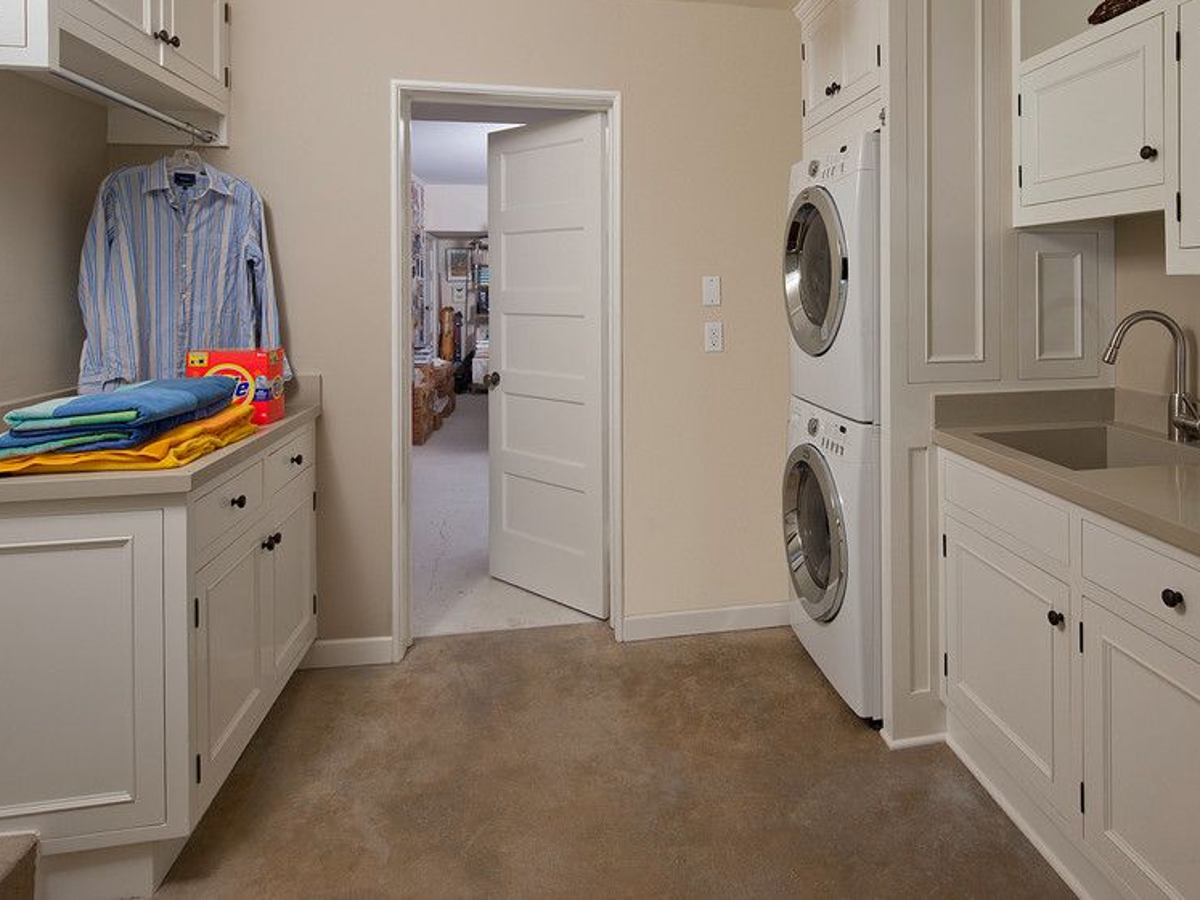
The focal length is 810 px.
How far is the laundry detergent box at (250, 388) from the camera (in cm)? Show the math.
Edges: (185, 375), (286, 375)
Actual size: about 29.4 cm
Size in pixels = 286 - 185 = 101 px
Depth = focal length * actual size / size in pixels = 810 * 29.4 / 101 = 235.8 cm
